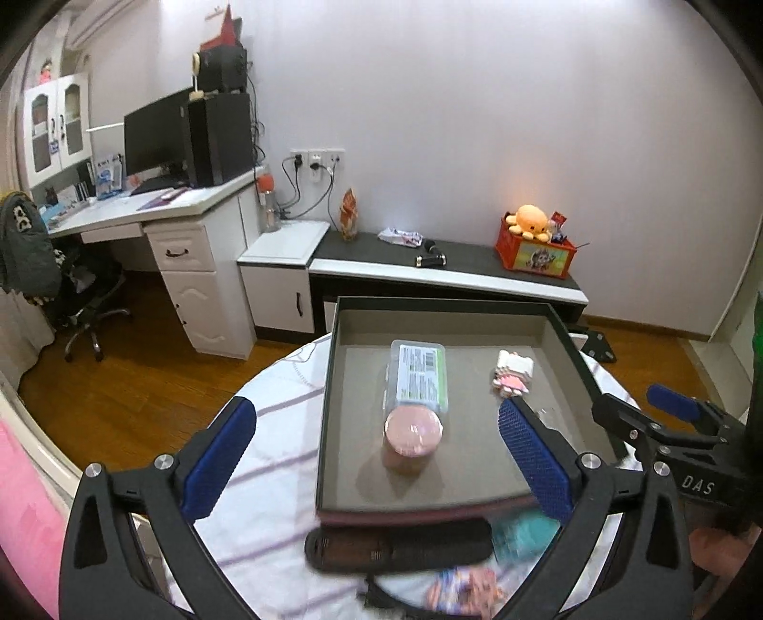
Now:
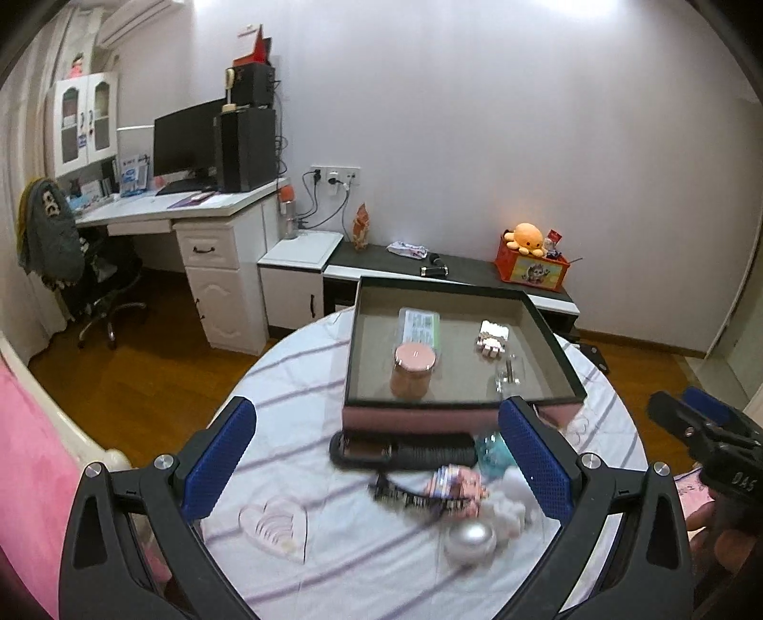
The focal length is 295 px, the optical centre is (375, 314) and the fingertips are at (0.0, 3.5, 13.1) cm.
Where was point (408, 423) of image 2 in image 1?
[405, 519]
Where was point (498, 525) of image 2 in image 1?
out of view
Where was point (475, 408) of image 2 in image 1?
[493, 503]
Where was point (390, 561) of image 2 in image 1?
out of view
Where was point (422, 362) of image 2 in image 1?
[424, 440]
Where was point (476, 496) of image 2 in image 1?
[490, 601]
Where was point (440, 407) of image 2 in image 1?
[448, 508]
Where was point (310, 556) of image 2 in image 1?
out of view
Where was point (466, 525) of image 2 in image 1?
out of view
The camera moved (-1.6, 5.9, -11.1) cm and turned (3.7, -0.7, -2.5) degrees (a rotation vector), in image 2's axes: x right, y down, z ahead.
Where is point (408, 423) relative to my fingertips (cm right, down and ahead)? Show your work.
Match in image 1: (405, 519)
Lens distortion: too large to triangulate
Depth ≈ 28.2 cm
Right of the camera ≈ 3.4 cm
Down from the camera ≈ 11.1 cm
From the fingertips = (right, down, depth) − fingertips = (3.4, 11.1, 28.2) − (0.0, 3.5, 13.1) = (3.4, 7.6, 15.1) cm
If I closed now, would that point be between the fingertips? no
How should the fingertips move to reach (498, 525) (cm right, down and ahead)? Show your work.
Match in image 1: out of view, so can't triangulate
Depth ≈ 18.0 cm
Right of the camera ≈ 10.1 cm
Down from the camera ≈ 17.4 cm
From the fingertips = (right, down, depth) − fingertips = (10.1, 17.4, 18.0) − (0.0, 3.5, 13.1) = (10.1, 13.9, 4.9) cm
If I closed now, would that point be between the fingertips? no
